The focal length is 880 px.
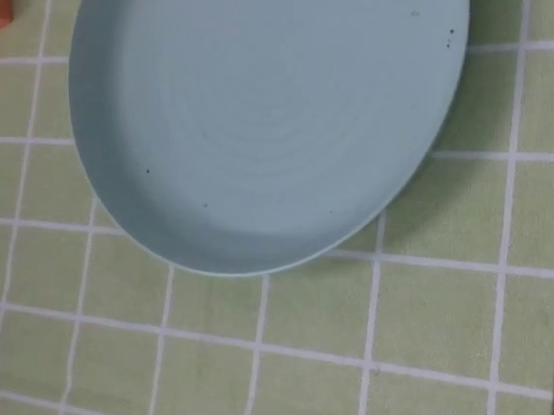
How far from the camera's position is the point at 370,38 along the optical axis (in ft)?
1.110

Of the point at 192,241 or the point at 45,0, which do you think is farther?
the point at 45,0

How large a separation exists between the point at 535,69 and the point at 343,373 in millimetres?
130

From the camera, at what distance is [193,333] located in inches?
14.43

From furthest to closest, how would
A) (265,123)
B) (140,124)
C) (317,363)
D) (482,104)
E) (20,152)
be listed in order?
(20,152)
(140,124)
(265,123)
(317,363)
(482,104)

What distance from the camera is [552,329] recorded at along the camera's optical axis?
0.287m

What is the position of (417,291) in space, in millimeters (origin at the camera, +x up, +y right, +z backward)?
(-30, 51, -315)

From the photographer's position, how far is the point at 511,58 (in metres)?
0.307

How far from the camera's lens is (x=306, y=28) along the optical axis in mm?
355

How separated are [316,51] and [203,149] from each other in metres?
0.065

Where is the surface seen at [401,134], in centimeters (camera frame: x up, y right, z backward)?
(2.7, 4.6, -32.4)

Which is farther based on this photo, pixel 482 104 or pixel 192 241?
pixel 192 241

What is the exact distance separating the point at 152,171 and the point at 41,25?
11.2cm

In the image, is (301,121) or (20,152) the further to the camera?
(20,152)

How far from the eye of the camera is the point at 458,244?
0.309 metres

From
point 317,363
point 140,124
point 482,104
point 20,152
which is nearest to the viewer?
point 482,104

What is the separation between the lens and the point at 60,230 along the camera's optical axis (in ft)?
1.366

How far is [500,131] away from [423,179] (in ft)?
0.109

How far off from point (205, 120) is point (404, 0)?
100mm

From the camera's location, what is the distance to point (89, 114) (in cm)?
39.6

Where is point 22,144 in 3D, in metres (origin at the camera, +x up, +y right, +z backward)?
(0.031, -0.123, -0.439)

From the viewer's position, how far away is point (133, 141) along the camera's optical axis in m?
0.395
